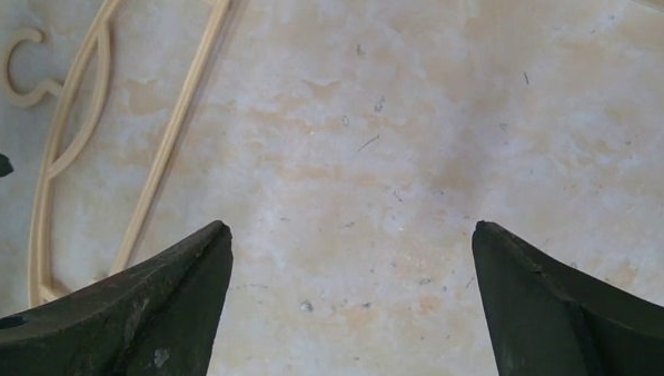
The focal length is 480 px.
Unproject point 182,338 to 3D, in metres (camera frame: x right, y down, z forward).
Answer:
(-0.033, 0.034, 0.112)

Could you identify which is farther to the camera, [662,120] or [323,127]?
[323,127]

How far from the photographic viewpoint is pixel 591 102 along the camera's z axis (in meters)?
0.262

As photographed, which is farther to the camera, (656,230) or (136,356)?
(656,230)

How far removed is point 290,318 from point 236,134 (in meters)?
0.135

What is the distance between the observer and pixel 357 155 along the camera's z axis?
316mm

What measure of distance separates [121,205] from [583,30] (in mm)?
350

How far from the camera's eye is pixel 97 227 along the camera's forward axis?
0.401 metres

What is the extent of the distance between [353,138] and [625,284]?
7.24 inches

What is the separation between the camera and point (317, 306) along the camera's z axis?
334 millimetres

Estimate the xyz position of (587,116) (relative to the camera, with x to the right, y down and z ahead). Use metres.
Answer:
(0.147, -0.041, 0.263)

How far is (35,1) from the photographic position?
0.410m

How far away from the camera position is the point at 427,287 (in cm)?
30.5

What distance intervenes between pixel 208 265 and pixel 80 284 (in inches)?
13.26

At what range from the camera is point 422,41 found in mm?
294

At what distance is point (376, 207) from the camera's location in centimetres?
31.4

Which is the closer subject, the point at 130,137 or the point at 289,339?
the point at 289,339
